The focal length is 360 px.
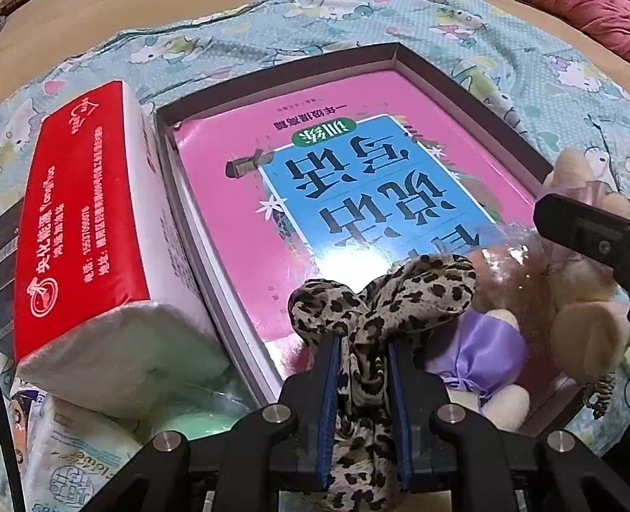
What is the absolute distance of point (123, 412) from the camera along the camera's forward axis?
0.503ft

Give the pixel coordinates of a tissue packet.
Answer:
(71, 463)

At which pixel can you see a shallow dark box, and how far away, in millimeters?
(458, 92), 252 millimeters

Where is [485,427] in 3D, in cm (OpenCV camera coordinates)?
(3.7, 3.9, 6.8)

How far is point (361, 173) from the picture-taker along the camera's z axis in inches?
9.23

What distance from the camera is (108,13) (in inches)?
19.12

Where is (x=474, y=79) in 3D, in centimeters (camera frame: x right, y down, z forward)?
(14.3, -16.6, 28.1)

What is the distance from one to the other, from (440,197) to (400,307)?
136 mm

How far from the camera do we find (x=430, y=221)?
21.4cm

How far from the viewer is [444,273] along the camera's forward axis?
11.9 centimetres

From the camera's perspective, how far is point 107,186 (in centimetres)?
13.4

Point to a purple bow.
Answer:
(478, 358)

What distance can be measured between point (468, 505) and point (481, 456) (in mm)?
13

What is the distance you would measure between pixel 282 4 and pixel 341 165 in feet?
1.148

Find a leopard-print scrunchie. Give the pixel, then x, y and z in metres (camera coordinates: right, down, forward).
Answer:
[381,299], at (0.024, 0.016, 0.126)

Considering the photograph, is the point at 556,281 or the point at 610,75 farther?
the point at 610,75

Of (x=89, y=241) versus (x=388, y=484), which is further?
(x=89, y=241)

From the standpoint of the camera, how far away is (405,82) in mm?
292

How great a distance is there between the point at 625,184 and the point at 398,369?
30.5 centimetres

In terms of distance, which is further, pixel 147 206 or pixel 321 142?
pixel 321 142

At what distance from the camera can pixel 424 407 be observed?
0.264 feet
